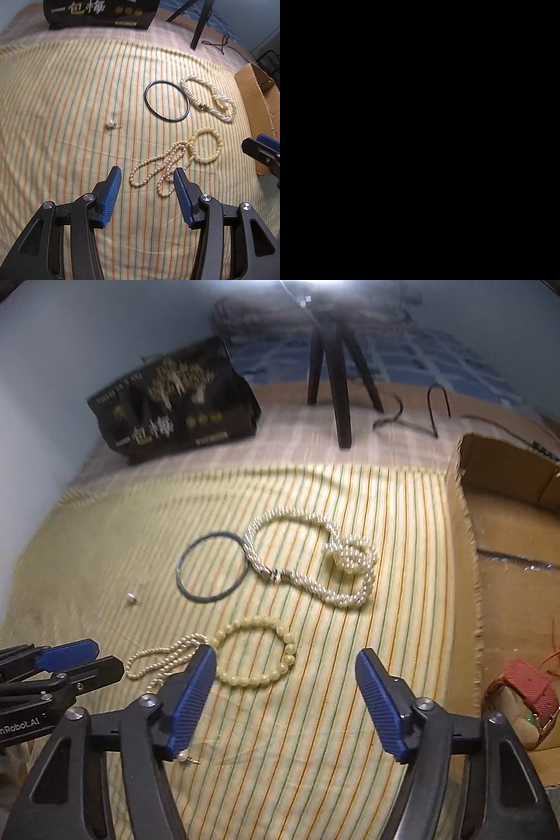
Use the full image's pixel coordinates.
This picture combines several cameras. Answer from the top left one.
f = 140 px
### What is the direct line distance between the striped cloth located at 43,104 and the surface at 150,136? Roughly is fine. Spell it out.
Fifteen centimetres.

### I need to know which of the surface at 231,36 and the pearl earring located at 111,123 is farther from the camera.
The surface at 231,36.

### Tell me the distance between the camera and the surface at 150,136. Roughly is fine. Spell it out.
Eighteen centimetres.

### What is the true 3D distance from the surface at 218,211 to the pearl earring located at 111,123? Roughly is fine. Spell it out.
Fourteen centimetres.

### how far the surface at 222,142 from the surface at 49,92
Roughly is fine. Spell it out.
Twenty-seven centimetres.

